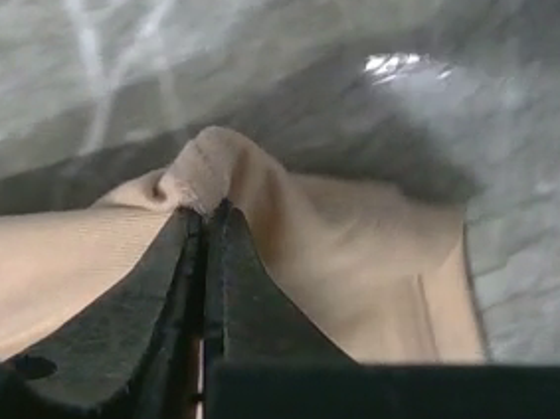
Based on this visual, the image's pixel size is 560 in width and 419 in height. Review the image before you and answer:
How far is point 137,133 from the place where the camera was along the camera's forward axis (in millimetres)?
201

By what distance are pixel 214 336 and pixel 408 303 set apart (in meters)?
0.121

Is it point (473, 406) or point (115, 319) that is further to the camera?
point (115, 319)

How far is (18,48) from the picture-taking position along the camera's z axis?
0.646 ft

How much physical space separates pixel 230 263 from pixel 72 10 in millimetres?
102

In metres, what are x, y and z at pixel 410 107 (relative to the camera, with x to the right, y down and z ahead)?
(0.028, -0.022, 0.171)

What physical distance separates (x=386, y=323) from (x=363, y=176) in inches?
1.70

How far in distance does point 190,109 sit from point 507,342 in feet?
0.324

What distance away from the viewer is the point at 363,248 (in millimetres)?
190

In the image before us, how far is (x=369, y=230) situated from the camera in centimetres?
18.8

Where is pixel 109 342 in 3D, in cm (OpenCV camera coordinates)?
(-1.8, 1.4, 8.4)

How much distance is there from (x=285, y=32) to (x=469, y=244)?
6.6cm

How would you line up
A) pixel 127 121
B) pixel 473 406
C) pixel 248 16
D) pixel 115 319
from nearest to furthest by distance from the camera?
1. pixel 473 406
2. pixel 115 319
3. pixel 248 16
4. pixel 127 121

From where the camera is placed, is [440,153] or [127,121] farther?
[127,121]

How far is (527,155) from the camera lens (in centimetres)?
16.8

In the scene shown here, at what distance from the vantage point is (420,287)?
0.648 ft

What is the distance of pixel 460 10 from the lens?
0.153 m

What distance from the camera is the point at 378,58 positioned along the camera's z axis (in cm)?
16.6

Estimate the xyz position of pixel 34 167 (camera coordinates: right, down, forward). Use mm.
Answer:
(-71, -12, 222)

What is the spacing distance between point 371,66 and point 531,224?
0.169 ft

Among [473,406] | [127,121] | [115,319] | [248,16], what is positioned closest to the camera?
[473,406]

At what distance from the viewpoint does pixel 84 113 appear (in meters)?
0.203

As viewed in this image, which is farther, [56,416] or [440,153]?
[440,153]
